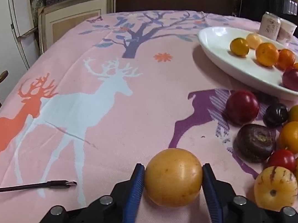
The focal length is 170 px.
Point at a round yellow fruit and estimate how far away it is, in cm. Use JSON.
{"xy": [174, 177], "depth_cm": 10.4}
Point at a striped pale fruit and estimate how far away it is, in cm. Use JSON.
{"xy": [275, 188], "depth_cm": 10.5}
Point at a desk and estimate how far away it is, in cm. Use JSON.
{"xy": [119, 122], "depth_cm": 17.7}
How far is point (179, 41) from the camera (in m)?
0.325
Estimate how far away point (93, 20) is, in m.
0.465
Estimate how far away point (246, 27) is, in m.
0.489
